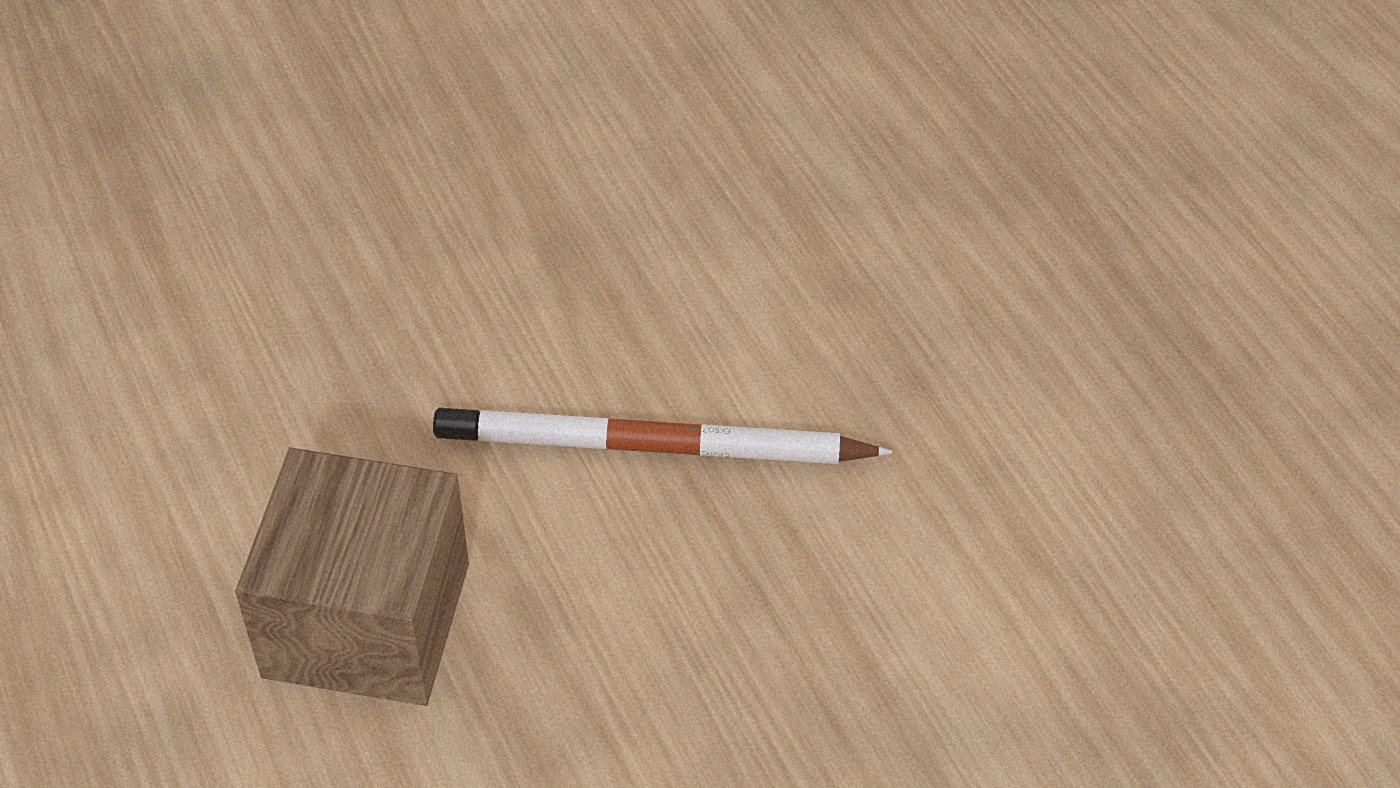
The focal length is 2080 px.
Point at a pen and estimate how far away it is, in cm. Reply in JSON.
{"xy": [650, 436], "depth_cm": 65.2}
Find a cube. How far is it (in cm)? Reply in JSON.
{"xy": [355, 576], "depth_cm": 57.0}
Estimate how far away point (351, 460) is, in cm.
59.4
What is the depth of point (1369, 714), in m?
0.606
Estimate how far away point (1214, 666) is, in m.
0.615
